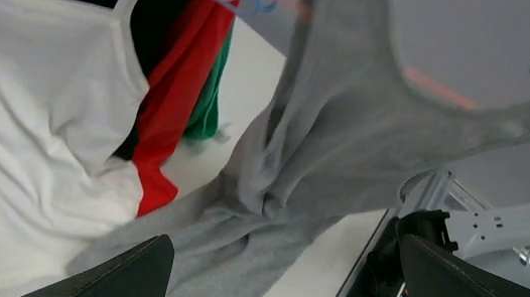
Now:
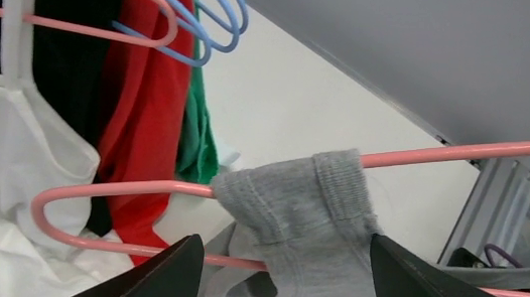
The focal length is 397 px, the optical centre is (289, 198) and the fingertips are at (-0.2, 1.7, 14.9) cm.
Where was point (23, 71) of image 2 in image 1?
[127, 9]
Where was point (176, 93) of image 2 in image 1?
[214, 50]
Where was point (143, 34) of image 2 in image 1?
out of view
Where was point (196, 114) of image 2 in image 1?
[217, 74]
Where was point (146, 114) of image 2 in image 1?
[191, 60]
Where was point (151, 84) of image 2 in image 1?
[201, 37]
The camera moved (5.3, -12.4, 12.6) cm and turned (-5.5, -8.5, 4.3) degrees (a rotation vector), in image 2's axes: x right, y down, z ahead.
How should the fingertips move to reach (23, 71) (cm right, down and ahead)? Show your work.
Match in image 1: (127, 9)
Lens distortion: small
Corrected for the turn = (127, 9) rotated by (5.5, 8.5, -4.3) degrees = (171, -18)
Disparity in x = 171 − 23 = 148 px
Pixels from centre = 171 − 289 = -118 px
Depth = (focal length × move right − pixels from centre × move ahead) ÷ disparity = (397 × 5.3 − (-118) × 12.6) ÷ 148 = (2104.1 − (-1486.8)) ÷ 148 = 3590.9 ÷ 148 = 24.3 cm
Right of the camera ≈ -16.6 cm
Down from the camera ≈ -7.9 cm
From the fingertips = (right, down, depth) − fingertips = (-16.6, -7.9, 24.3) − (-0.2, 1.7, 14.9) = (-16.4, -9.6, 9.4) cm
Between the fingers? no
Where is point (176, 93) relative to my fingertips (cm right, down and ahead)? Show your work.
Match in image 1: (214, 50)
Lens distortion: small
Corrected for the turn = (214, 50) rotated by (5.5, 8.5, -4.3) degrees = (259, 12)
Disparity in x = 259 − 176 = 83 px
Pixels from centre = 259 − 289 = -30 px
Depth = (focal length × move right − pixels from centre × move ahead) ÷ disparity = (397 × 5.3 − (-30) × 12.6) ÷ 83 = (2104.1 − (-378)) ÷ 83 = 2482.1 ÷ 83 = 29.9 cm
Right of the camera = (x − centre x) × depth ÷ focal length = (176 − 289) × 29.9 ÷ 397 = -8.5 cm
Down from the camera = (y − centre y) × depth ÷ focal length = (93 − 198) × 29.9 ÷ 397 = -7.9 cm
From the fingertips = (right, down, depth) − fingertips = (-8.5, -7.9, 29.9) − (-0.2, 1.7, 14.9) = (-8.3, -9.6, 15.0) cm
Between the fingers? no
